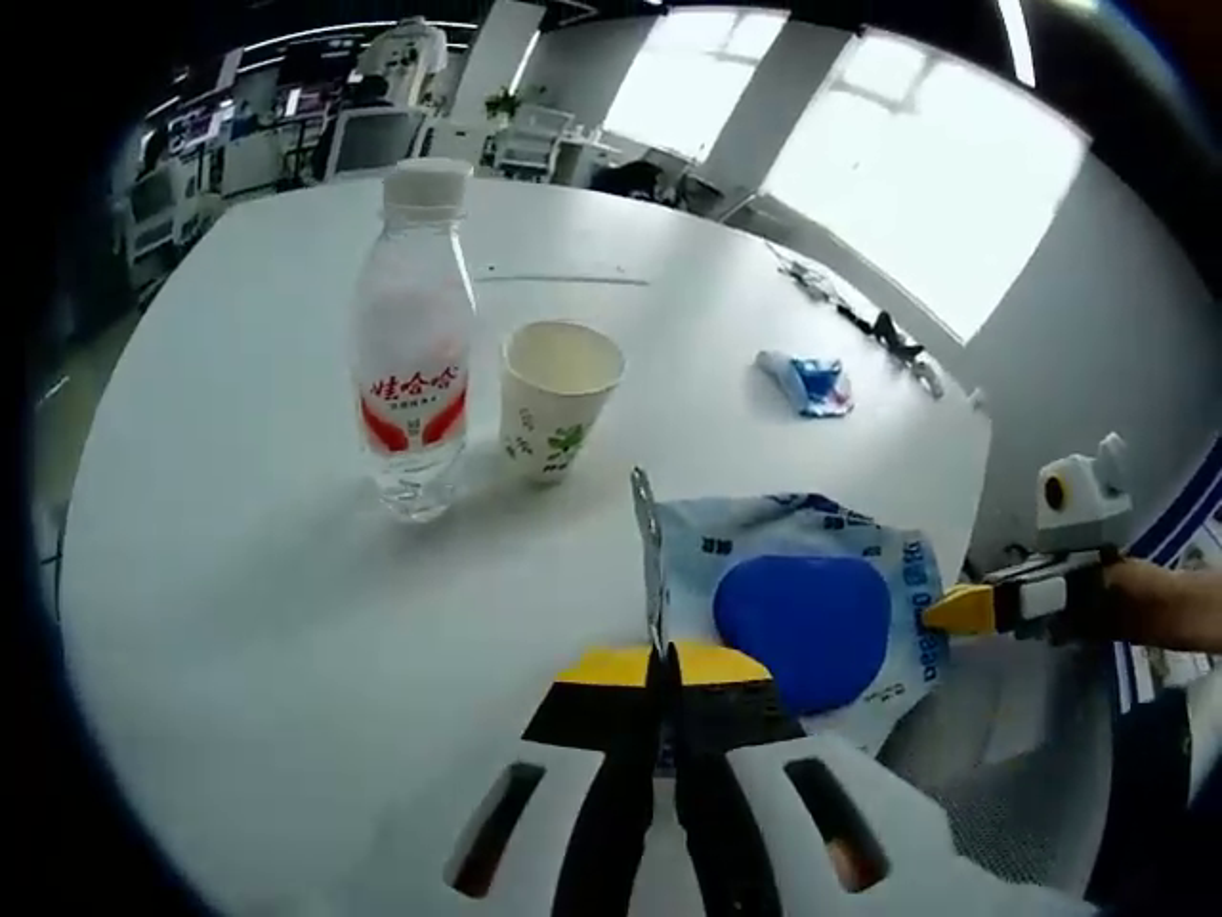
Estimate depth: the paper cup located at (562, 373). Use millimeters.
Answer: Approximately 247mm.
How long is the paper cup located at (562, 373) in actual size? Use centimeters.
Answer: Estimated 9.2cm.
